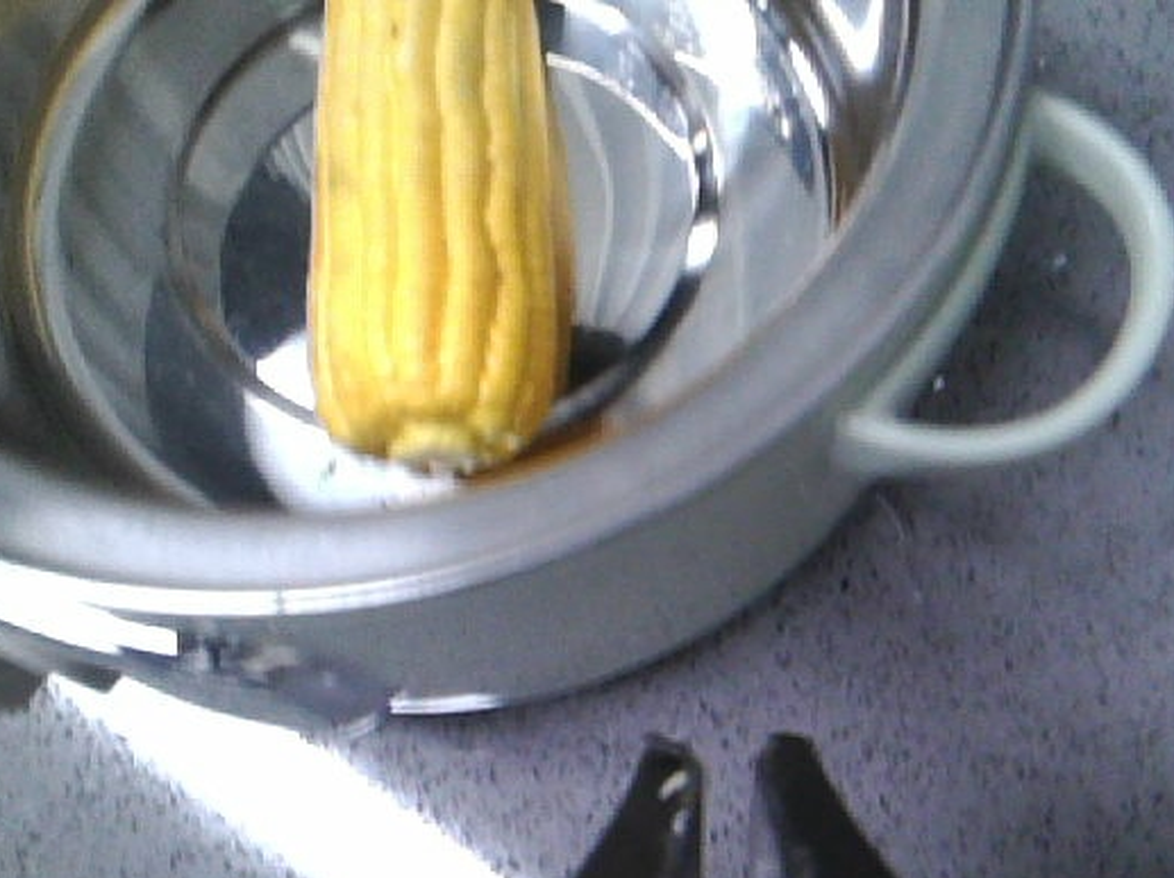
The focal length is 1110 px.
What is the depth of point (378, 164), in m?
0.210
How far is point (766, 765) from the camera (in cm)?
11.6
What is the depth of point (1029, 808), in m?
0.278
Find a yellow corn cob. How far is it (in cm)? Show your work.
Location: (443, 216)
Edges: (314, 233), (568, 233)
Apparent size = 568 - 314 = 254 px
Real size ≈ 4.9 cm
Distance = focal length · real size / apparent size = 1110 · 4.9 / 254 = 21.4 cm
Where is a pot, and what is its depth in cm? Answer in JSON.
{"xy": [755, 352], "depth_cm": 16.6}
